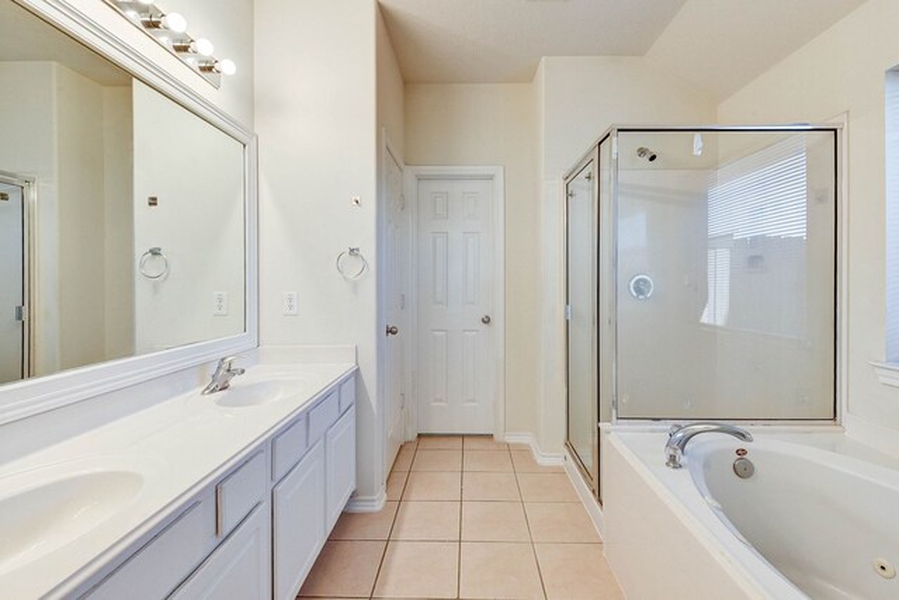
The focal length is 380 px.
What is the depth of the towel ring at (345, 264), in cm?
194.7
